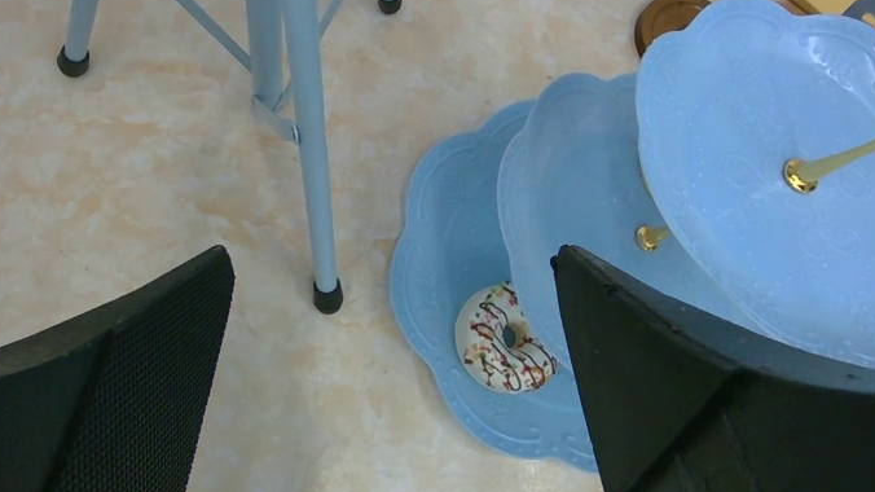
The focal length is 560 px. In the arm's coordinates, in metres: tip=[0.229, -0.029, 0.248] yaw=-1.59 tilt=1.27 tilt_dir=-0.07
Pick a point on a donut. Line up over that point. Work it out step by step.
Donut: pixel (508, 363)
Going straight down, the gripper lands at: (331, 355)
Gap right in the image ≈ 0.108 m
Gap up in the image ≈ -0.006 m
Image right, in the arm's axes = (cos(yaw), sin(yaw)) = (cos(-1.59), sin(-1.59)) = (-0.019, -1.000)
Image up, in the arm's axes = (-sin(yaw), cos(yaw)) = (1.000, -0.019)
Move = gap right × image right + gap up × image up = 0.108 × (-0.019, -1.000) + (-0.006) × (1.000, -0.019) = (-0.008, -0.108) m
New position = tip + move = (0.229, -0.029) + (-0.008, -0.108) = (0.221, -0.137) m
Distance to move = √((-0.008)² + (-0.108)²) = 0.108 m
Lined up already (within 0.02 m)? 0.108 ≥ 0.02, so no
